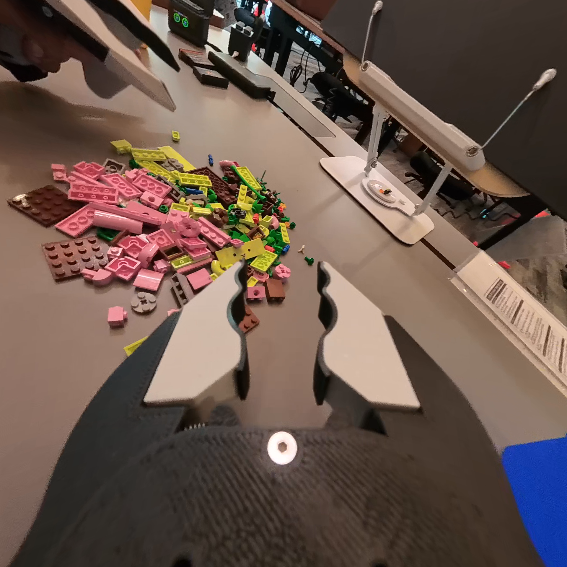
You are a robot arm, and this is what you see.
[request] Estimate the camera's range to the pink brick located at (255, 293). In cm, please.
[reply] about 21.3 centimeters
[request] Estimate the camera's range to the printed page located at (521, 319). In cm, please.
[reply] about 39.4 centimeters
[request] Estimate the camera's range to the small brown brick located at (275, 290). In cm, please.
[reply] about 21.8 centimeters
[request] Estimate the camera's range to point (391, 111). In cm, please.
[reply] about 32.7 centimeters
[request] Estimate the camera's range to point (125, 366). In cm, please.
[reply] about 7.1 centimeters
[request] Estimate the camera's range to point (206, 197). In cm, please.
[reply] about 23.8 centimeters
